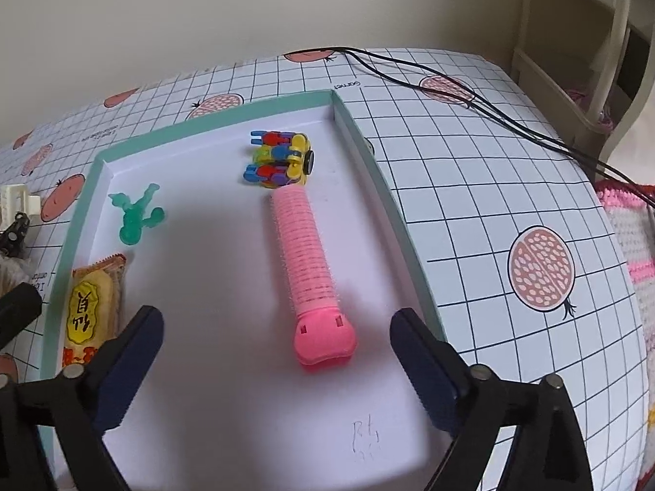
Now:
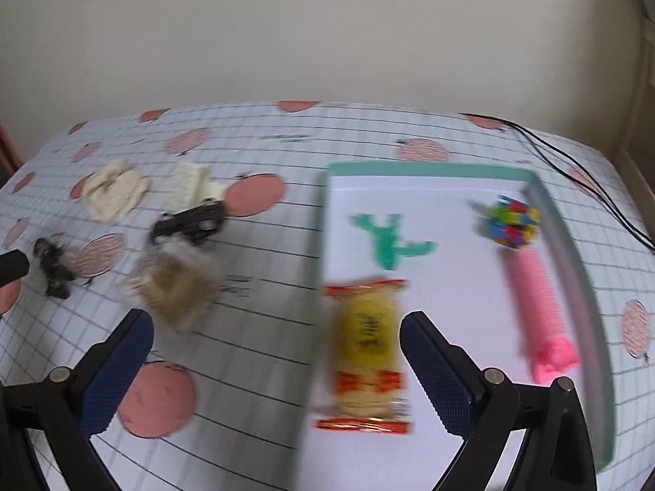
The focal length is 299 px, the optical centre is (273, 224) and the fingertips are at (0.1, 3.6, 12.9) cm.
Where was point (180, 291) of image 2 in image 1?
out of view
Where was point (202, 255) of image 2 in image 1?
[5, 263]
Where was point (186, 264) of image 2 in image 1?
out of view
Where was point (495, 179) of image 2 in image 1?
[280, 114]
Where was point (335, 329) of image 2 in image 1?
[68, 308]
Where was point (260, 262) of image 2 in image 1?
[52, 258]
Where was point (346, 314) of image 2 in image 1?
[72, 295]
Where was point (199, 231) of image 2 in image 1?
[11, 242]
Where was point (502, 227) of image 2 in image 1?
[254, 169]
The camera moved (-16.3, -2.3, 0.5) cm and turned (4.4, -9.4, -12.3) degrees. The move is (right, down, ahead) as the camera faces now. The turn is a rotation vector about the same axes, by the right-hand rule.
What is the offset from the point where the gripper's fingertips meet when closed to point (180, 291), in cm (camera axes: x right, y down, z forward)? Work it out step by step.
Match in image 1: out of view, so can't triangulate
Estimated depth ≈ 20.9 cm
Right of the camera ≈ -6.9 cm
Down from the camera ≈ 4.9 cm
Offset = (right, down, depth) - fingertips = (-6.9, 4.9, 20.9) - (0.1, 3.6, 12.9) = (-7.0, 1.3, 8.0) cm
Between the fingers? no
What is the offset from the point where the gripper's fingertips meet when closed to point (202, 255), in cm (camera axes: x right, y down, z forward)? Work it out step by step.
Match in image 1: (5, 263)
Lens distortion: too large to triangulate
Estimated depth ≈ 22.2 cm
Right of the camera ≈ -5.4 cm
Down from the camera ≈ 2.4 cm
Offset = (right, down, depth) - fingertips = (-5.4, 2.4, 22.2) - (0.1, 3.6, 12.9) = (-5.5, -1.2, 9.3) cm
Between the fingers? no
